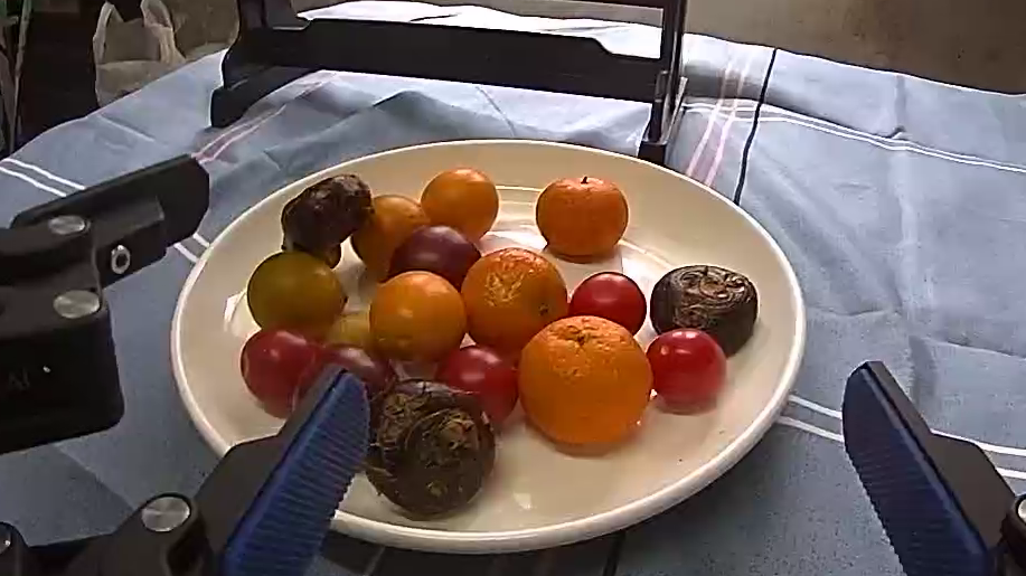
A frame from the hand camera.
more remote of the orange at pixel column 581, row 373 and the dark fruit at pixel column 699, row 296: The dark fruit.
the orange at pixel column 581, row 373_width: 0.04 m.
